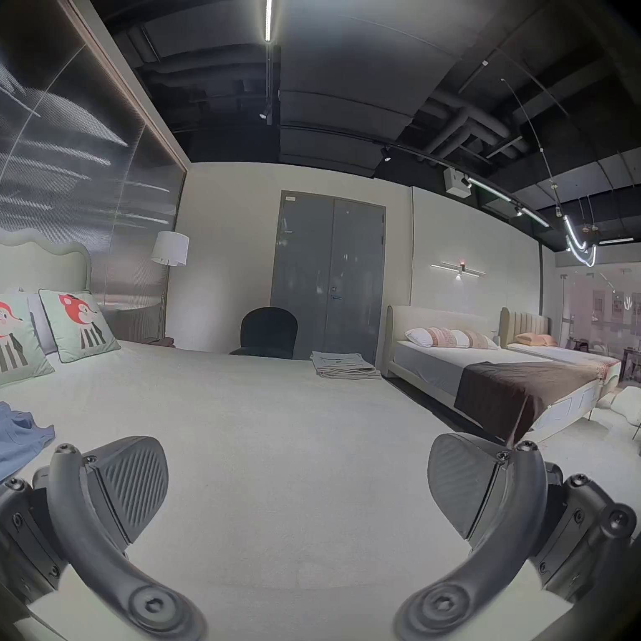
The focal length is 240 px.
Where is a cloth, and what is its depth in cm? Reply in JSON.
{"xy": [330, 366], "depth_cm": 112.7}
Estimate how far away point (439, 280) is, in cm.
302.1
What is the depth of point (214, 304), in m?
2.755
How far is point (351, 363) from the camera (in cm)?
118.2
